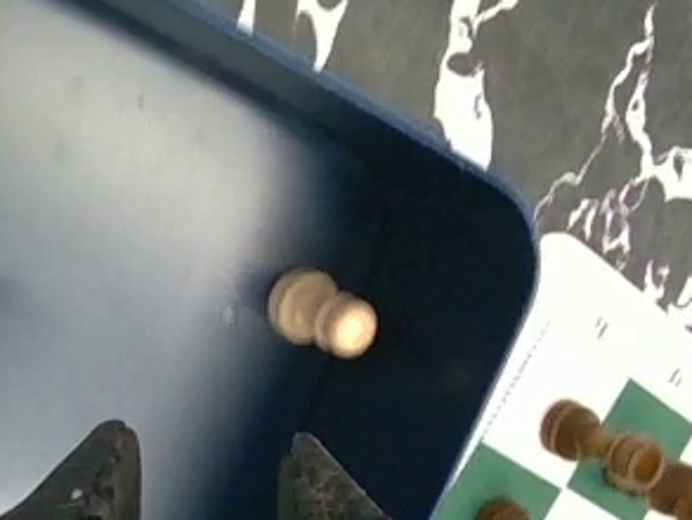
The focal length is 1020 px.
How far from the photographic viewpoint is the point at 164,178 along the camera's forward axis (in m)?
0.22

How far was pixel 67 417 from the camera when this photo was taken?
21.5 centimetres

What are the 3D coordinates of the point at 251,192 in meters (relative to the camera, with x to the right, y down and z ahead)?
(-0.022, -0.015, 0.228)

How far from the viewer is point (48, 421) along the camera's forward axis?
213 millimetres

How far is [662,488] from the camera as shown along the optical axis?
0.28 metres

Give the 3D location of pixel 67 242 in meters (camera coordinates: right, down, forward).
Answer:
(-0.058, -0.004, 0.208)

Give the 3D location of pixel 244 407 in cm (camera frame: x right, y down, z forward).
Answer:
(-2.4, 3.5, 23.7)

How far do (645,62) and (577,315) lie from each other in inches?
2.71

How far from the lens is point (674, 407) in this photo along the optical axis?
314 millimetres

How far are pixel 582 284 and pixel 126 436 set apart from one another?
0.584ft

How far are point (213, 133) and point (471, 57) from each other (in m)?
0.07

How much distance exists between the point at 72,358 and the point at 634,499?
0.598 feet

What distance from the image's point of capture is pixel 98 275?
8.38 inches

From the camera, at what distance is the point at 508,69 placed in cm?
26.1

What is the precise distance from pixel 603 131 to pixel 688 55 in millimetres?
34

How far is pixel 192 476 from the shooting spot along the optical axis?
9.20 inches

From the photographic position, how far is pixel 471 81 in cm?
25.6
